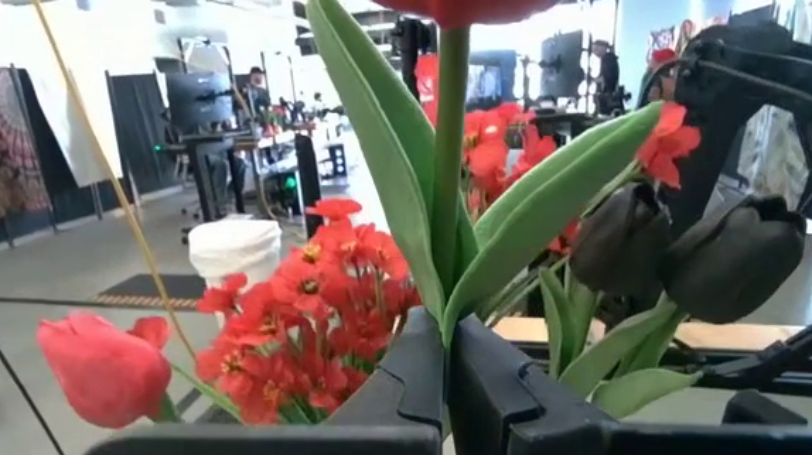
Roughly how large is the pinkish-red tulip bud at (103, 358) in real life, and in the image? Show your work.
Real span ~ 3.7 cm
Endpoints: (103, 318), (103, 427)
Span in the image = 427 - 318 = 109 px
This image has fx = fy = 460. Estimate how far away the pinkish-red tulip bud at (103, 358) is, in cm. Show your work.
Depth = focal length * real span / span in the image = 460 * 3.7 / 109 = 15.6 cm
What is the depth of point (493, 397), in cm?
6.6
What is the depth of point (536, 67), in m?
3.010
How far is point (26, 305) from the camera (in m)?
3.440
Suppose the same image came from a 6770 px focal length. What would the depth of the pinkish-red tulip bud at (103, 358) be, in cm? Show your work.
Depth = focal length * real span / span in the image = 6770 * 3.7 / 109 = 229.8 cm
